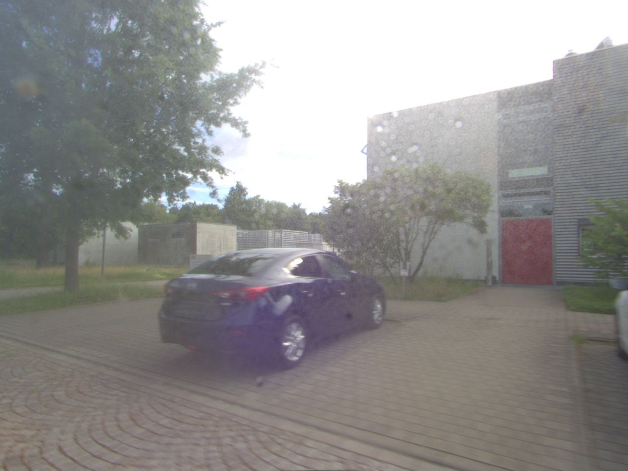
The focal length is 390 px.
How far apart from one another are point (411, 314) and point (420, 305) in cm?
132

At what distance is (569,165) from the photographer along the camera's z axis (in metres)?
14.7

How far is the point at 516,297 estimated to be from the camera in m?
11.2

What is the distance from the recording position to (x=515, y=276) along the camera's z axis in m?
15.6

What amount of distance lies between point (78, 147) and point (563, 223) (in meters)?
16.1

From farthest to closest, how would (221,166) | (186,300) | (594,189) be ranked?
(594,189) > (221,166) > (186,300)

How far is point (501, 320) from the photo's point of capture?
25.2 ft

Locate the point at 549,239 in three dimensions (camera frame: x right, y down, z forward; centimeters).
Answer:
(922, 16, 1503)

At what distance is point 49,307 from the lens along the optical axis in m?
9.46

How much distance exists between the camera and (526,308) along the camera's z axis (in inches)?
354

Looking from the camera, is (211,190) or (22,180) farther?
(211,190)

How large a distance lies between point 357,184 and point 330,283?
709 cm

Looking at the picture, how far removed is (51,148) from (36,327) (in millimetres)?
3423

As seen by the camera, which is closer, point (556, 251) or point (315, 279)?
point (315, 279)

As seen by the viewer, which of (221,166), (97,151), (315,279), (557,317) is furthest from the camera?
(221,166)

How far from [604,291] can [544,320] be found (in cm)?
525

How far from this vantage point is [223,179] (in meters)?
13.0

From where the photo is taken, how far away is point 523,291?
41.6ft

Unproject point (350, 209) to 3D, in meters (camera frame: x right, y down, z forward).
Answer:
(1.06, -0.72, 11.35)

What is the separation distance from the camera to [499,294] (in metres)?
12.1

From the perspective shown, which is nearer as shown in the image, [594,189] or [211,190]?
[211,190]

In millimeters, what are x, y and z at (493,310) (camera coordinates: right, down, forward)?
(4182, 1675, 8918)

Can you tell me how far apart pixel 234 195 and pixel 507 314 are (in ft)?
191
